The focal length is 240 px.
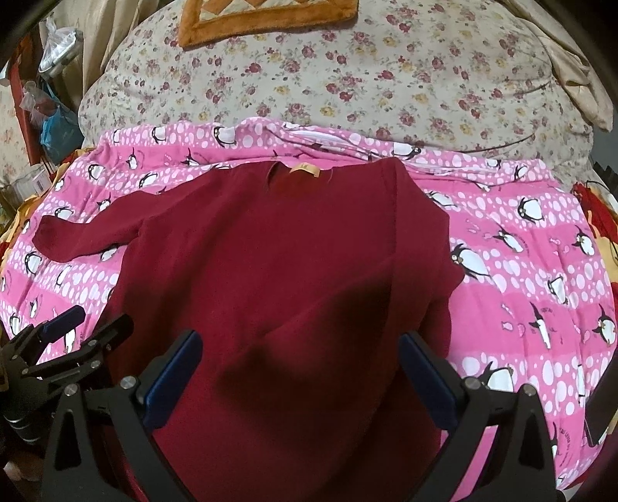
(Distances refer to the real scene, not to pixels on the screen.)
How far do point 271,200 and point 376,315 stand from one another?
0.21 meters

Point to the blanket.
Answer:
[541, 247]

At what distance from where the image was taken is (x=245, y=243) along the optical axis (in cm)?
24.2

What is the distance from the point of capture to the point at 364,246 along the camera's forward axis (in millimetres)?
223

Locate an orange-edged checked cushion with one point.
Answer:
(267, 15)

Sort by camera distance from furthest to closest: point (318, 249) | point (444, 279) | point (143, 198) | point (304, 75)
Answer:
point (304, 75)
point (143, 198)
point (318, 249)
point (444, 279)

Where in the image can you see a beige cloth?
(571, 65)

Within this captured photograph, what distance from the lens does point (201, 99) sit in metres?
0.38

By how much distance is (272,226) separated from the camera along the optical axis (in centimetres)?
25.9

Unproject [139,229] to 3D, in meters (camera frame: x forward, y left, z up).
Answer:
(0.249, 0.201, 0.043)

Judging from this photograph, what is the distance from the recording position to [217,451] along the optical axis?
0.11 metres

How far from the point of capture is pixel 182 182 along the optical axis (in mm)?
384

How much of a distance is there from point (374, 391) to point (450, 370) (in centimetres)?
6.6

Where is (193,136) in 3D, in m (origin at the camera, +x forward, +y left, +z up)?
(0.379, 0.203, 0.246)

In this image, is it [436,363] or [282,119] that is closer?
[436,363]

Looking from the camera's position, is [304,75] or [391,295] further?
[304,75]

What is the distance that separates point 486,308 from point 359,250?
0.14 meters

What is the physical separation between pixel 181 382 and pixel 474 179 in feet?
1.47

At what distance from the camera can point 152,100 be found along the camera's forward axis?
16.16 inches

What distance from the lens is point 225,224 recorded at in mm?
258
